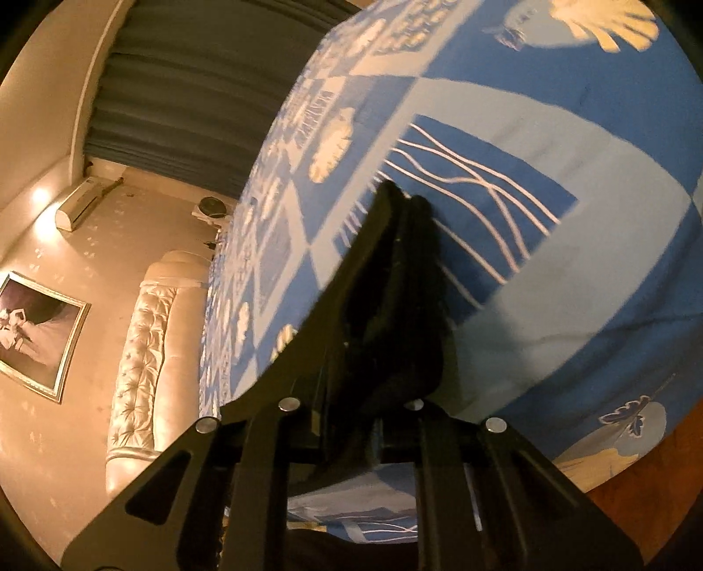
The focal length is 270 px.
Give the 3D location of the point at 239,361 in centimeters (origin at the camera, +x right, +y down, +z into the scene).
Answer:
(-22.0, 15.4, 48.2)

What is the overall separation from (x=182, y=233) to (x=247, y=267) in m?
2.342

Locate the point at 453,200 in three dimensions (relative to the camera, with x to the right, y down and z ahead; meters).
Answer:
(0.052, -0.043, 0.129)

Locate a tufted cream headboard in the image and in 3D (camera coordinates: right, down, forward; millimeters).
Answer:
[145, 343], at (-1279, 374, 1287)

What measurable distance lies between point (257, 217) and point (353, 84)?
0.449m

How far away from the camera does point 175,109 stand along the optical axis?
1.952 m

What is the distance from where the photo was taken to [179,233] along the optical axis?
2.333m

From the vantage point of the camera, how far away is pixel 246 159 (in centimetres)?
259.1

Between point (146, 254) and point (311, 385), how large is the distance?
105.50 inches

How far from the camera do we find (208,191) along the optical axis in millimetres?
2727

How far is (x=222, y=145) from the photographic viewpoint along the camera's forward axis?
2404 millimetres

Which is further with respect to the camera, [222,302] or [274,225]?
[222,302]

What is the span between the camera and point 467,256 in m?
0.116

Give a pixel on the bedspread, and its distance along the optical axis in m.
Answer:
(549,132), 0.083 m

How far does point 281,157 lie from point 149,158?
2873mm

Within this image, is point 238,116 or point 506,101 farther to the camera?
point 238,116

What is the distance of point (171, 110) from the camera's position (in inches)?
76.34

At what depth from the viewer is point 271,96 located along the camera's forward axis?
86.77 inches

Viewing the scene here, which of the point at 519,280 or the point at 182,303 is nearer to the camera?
the point at 519,280
